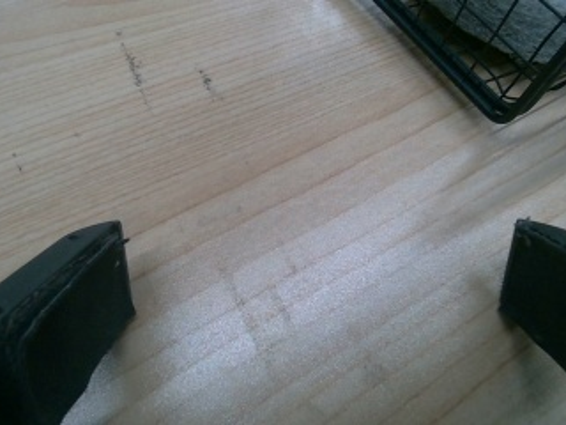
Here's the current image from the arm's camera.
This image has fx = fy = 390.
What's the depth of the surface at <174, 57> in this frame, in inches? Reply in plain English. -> Roughly 5.4 inches.
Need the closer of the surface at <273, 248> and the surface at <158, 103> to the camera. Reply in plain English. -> The nearer one is the surface at <273, 248>.
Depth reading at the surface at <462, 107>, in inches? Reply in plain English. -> The camera is 5.0 inches from the surface at <462, 107>.
